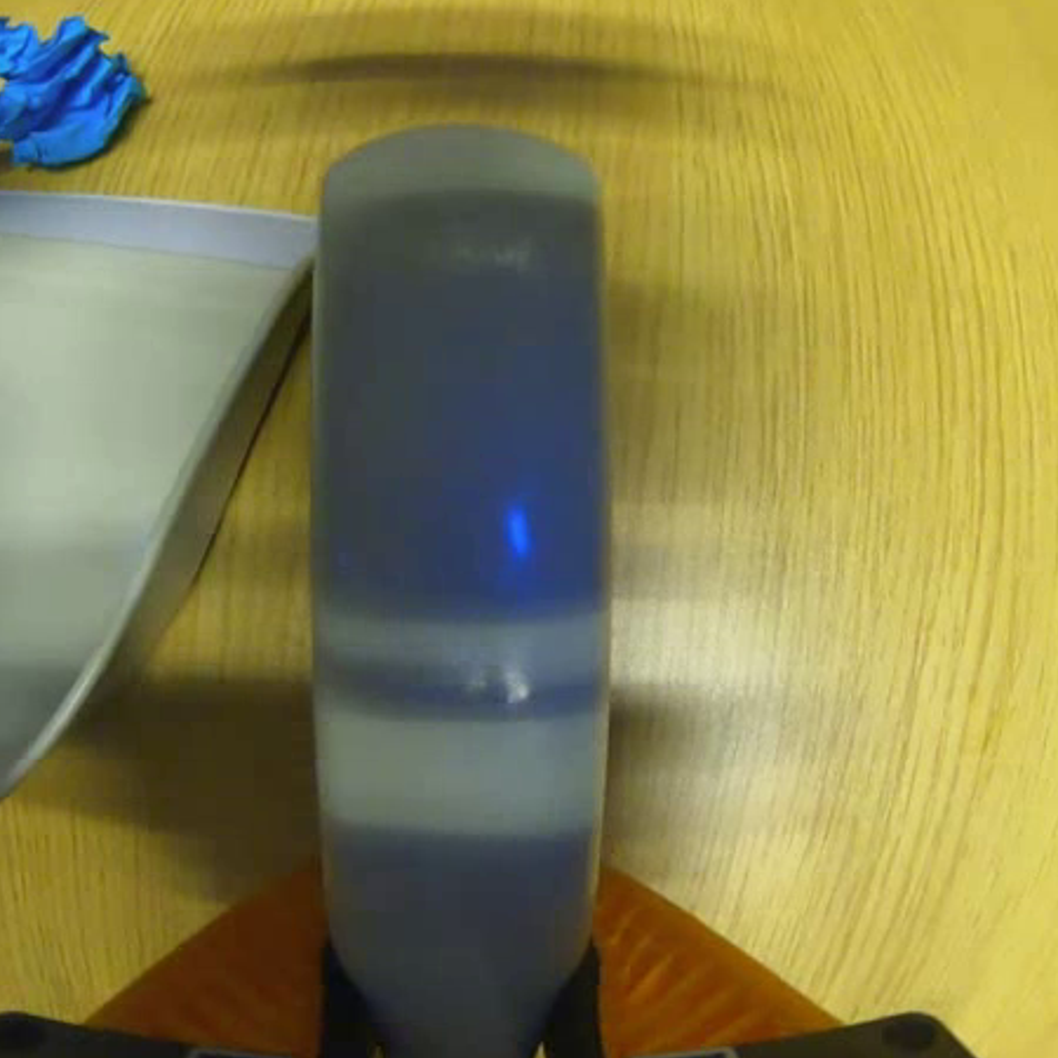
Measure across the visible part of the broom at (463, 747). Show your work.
Physical size: about 3.4 cm
Edge pixels: (316, 747), (605, 747)
Size in pixels = 605 - 316 = 289 px
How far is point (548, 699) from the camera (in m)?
0.081
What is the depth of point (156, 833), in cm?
14.2
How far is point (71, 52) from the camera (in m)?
0.110
